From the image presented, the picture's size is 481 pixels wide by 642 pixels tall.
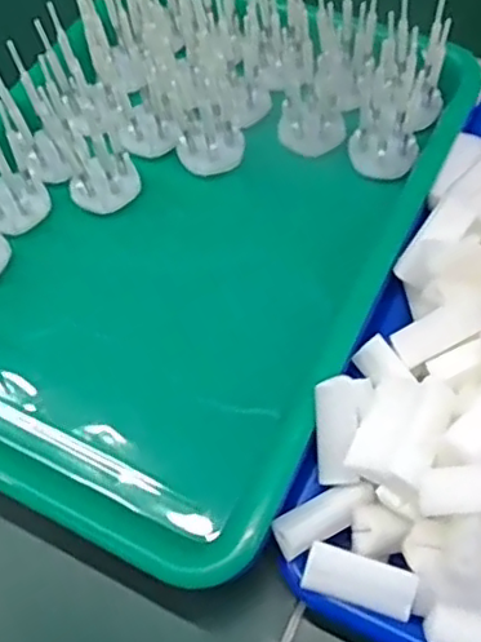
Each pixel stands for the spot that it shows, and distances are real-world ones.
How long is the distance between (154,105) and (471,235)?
19.9 centimetres

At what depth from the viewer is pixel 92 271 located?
0.410 meters

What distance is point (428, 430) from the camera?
30.1 cm

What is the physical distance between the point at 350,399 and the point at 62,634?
0.549ft

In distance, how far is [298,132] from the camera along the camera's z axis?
0.409 m

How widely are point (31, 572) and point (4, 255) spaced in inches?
6.45

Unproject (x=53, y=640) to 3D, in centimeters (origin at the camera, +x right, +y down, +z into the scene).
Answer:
(-8.3, 14.2, 33.4)

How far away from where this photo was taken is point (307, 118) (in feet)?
1.348

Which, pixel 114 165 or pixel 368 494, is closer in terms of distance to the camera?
pixel 368 494

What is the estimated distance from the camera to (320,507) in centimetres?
31.1

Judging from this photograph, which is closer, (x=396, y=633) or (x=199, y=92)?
(x=396, y=633)

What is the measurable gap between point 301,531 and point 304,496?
23 millimetres

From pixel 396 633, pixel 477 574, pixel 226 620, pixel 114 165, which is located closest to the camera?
pixel 477 574

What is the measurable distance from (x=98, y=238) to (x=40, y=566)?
0.175 meters

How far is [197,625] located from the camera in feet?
1.082

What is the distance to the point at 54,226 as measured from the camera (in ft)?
1.366

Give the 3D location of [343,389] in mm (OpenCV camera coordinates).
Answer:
(45, 30, 316)

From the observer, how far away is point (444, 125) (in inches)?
15.49

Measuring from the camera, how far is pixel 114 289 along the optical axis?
40.6cm

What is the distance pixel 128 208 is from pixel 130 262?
34mm

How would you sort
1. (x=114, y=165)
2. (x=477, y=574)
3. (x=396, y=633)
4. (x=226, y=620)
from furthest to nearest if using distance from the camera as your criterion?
(x=114, y=165), (x=226, y=620), (x=396, y=633), (x=477, y=574)

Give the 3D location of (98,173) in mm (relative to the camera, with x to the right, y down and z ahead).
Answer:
(-78, -82, 407)

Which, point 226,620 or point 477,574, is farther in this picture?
point 226,620
